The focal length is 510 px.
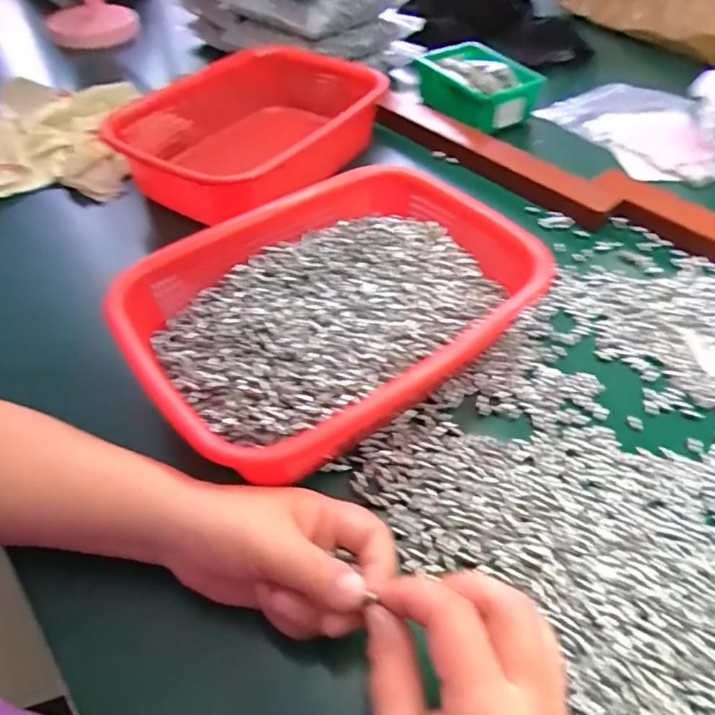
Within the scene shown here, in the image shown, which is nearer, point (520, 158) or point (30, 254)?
point (520, 158)

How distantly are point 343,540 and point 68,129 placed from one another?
609mm

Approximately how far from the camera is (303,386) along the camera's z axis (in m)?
0.343

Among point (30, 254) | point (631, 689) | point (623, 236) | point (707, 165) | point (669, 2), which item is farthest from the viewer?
point (30, 254)

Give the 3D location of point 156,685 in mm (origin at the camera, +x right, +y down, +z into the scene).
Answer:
(-104, 171, 267)

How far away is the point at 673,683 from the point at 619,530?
79 mm

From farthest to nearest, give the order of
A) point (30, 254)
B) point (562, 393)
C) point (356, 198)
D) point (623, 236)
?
point (30, 254), point (623, 236), point (356, 198), point (562, 393)

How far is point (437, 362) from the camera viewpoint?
0.311 meters

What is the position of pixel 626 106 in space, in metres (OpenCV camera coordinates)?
(0.362, -0.338, 0.690)

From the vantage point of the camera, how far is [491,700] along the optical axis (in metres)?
0.180

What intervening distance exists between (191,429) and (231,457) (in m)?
0.029

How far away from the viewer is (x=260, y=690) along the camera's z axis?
273mm

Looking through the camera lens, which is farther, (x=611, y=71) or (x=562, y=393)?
(x=611, y=71)

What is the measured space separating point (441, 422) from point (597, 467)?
10.6cm

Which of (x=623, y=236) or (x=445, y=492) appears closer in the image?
(x=445, y=492)

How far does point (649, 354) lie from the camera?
0.406 meters

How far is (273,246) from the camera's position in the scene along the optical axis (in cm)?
42.3

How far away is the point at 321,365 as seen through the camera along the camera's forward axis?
13.86 inches

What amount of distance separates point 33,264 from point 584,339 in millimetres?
1286

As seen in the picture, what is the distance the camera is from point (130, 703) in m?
0.261

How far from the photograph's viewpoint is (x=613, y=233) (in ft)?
1.679

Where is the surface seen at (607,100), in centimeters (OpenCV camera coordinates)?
(34.3, -35.1, 70.2)

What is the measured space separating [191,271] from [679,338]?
15.32 inches
